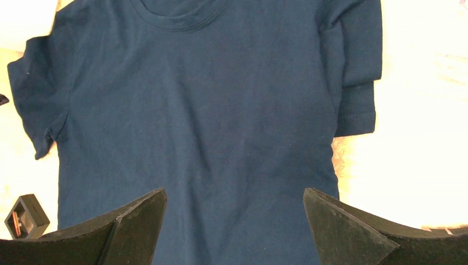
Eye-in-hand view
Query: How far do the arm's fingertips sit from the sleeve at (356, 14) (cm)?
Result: 20.9 cm
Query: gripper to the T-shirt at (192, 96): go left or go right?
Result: Left
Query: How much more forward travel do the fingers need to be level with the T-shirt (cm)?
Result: 17.2 cm
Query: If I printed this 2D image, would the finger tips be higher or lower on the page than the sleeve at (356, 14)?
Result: Lower
